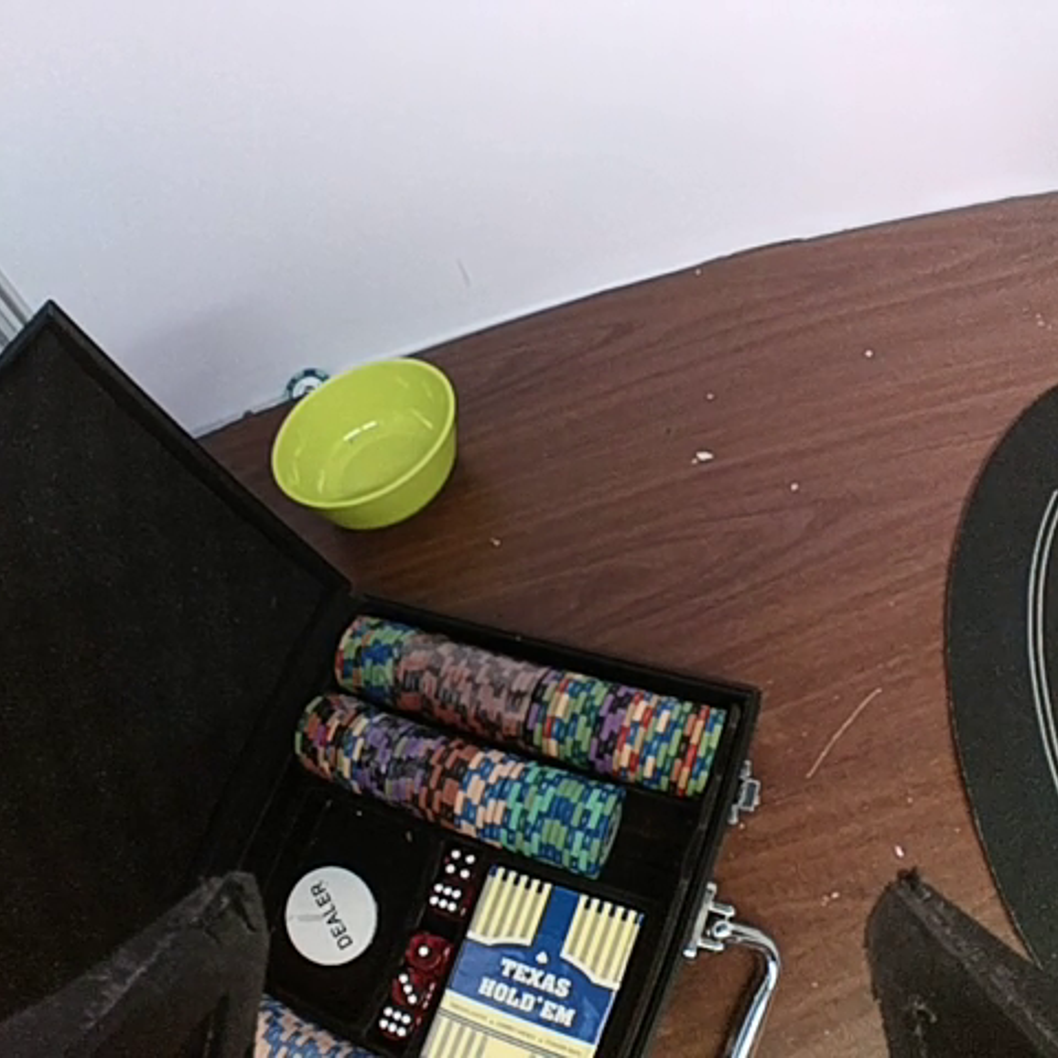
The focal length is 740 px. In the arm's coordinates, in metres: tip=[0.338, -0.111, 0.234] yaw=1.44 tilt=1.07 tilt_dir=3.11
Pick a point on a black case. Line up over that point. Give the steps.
Black case: at (84, 638)
Where the gripper would land: (663, 980)
Offset right in the image ≈ -0.220 m
Offset up in the image ≈ 0.111 m
Image right, in the arm's axes = (cos(yaw), sin(yaw)) = (cos(1.44), sin(1.44)) = (0.130, 0.991)
Image up, in the arm's axes = (-sin(yaw), cos(yaw)) = (-0.991, 0.130)
Move = offset right * image right + offset up * image up = -0.220 * (0.130, 0.991) + 0.111 * (-0.991, 0.130) = (-0.139, -0.204) m
New position = tip + move = (0.338, -0.111) + (-0.139, -0.204) = (0.199, -0.315) m
Length of the move = sqrt((-0.139)^2 + (-0.204)^2) = 0.247 m
Lined up before the move (within 0.02 m)? 0.247 >= 0.02, so no
